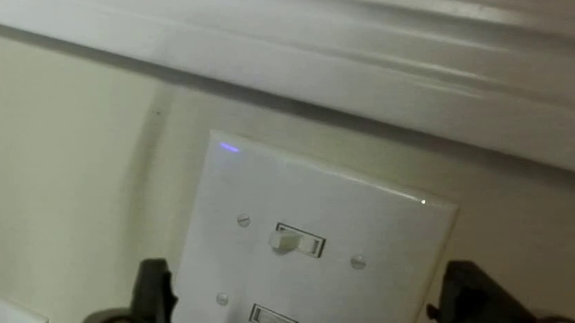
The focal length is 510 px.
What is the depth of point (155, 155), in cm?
28.1
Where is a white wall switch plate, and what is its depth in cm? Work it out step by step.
Pixel: (349, 292)
Edges: (185, 242), (418, 312)
Size in pixels = √((418 − 185)² + (312 − 242)²) = 243 px
Real size ≈ 12.3 cm
Depth = focal length × real size / size in pixels = 510 × 12.3 / 243 = 25.8 cm
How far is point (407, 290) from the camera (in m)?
0.235
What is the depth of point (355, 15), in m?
0.215
